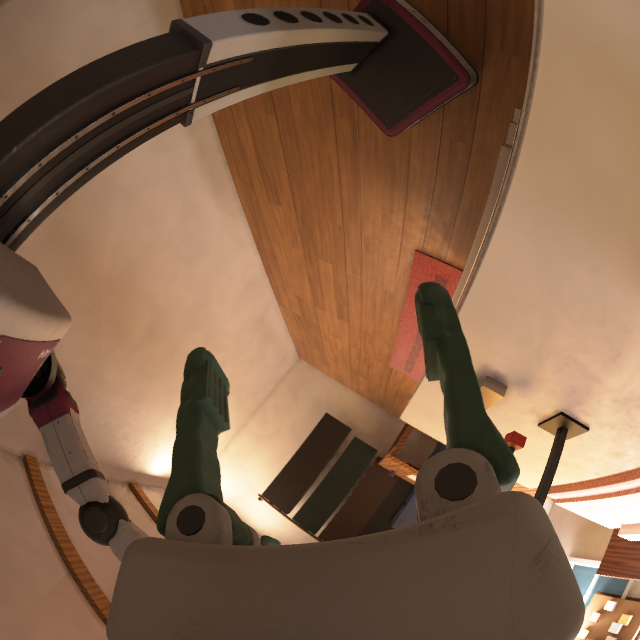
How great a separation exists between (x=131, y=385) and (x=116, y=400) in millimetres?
198

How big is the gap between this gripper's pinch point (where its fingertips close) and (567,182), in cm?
27.7

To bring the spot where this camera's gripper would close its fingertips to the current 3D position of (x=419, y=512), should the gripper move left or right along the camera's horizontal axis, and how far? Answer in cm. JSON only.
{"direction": "right", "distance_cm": 2.3}

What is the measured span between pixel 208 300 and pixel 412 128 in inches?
82.12

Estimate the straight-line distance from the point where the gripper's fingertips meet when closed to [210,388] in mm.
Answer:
54

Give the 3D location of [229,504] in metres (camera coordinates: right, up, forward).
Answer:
(-1.305, -2.660, 3.259)

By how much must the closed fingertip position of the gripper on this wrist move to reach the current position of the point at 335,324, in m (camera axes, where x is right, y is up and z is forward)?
(0.156, -0.035, 2.617)

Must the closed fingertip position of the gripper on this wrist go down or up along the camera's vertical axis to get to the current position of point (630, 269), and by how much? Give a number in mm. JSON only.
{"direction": "up", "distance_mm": 64}

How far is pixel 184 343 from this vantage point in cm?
231.9

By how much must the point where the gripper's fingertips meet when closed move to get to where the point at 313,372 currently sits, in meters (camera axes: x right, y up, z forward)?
(-0.099, -0.816, 4.193)

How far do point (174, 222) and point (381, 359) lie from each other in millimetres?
2200

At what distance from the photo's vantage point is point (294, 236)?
2052 mm

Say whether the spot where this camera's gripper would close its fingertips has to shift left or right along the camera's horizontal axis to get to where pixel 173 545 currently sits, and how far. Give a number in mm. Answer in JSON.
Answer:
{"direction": "left", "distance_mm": 27}

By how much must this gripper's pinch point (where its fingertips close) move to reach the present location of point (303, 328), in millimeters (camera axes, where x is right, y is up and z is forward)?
(-198, -94, 3249)

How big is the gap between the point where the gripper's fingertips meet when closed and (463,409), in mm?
83

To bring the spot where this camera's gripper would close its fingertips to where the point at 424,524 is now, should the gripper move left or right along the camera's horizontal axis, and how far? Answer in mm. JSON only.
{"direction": "right", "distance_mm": 20}

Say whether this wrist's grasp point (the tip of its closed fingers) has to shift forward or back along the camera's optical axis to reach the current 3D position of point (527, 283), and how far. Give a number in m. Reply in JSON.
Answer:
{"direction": "forward", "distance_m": 0.144}

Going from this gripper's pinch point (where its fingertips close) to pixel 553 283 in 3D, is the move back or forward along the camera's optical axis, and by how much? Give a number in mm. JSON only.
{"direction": "forward", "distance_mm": 116}

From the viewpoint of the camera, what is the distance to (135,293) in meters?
1.691

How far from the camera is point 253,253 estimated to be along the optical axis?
2.566 meters
